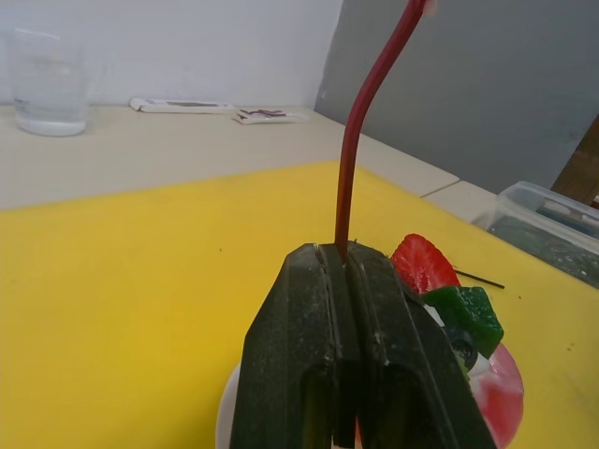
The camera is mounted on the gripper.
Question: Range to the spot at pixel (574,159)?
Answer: About 25.7 inches.

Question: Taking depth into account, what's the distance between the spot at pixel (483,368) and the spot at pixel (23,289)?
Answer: About 8.9 inches.

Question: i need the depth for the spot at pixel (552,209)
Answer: About 19.6 inches.

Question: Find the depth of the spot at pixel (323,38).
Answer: About 31.9 inches.

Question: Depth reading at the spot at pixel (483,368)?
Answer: About 5.0 inches.

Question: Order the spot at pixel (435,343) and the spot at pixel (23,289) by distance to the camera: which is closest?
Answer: The spot at pixel (435,343).

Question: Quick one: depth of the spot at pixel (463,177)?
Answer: About 29.1 inches.

